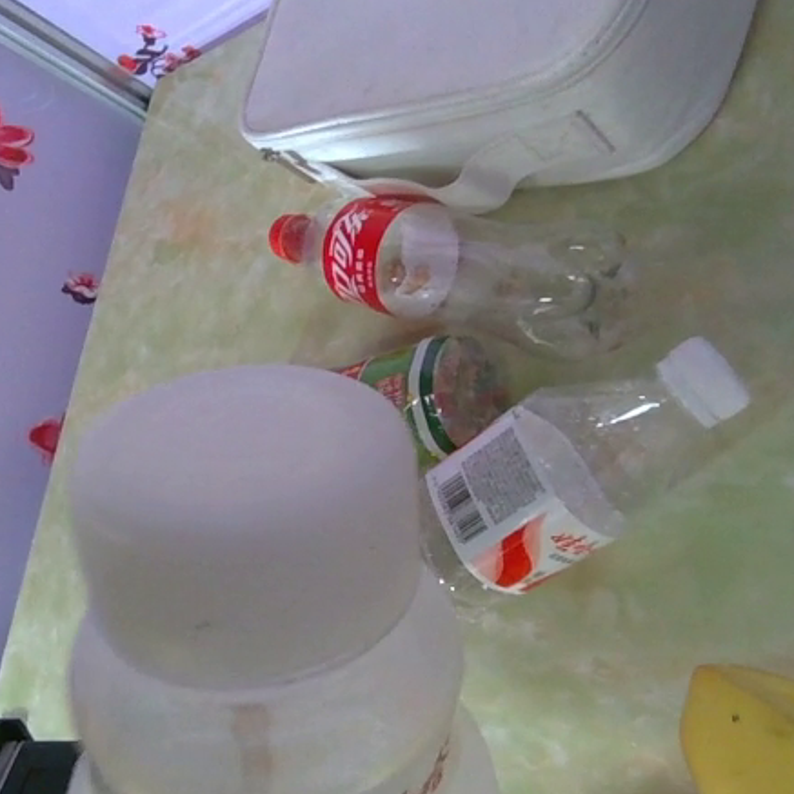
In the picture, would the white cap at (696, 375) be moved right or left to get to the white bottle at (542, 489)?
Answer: left
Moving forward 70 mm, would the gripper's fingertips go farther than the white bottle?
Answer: no
